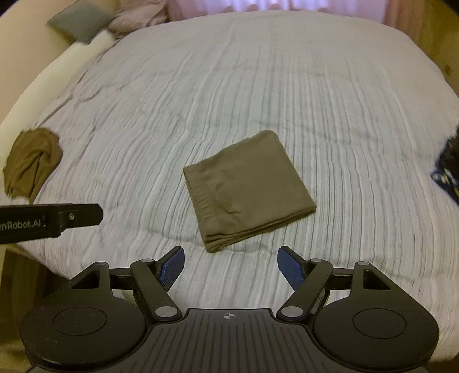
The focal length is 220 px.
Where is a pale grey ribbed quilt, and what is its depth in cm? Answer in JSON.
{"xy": [258, 86], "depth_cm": 55.4}
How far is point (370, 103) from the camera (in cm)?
46.8
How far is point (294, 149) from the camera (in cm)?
44.4
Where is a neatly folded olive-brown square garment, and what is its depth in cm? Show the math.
Pixel: (248, 188)
Endpoints: (194, 210), (295, 169)
Apparent span = sqrt((295 - 194)^2 + (210 - 169)^2) = 109 px
True span: about 20.5 cm
Distance from the camera = focal length * true span / apparent span = 220 * 20.5 / 109 = 41.4 cm
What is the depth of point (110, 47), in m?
1.009
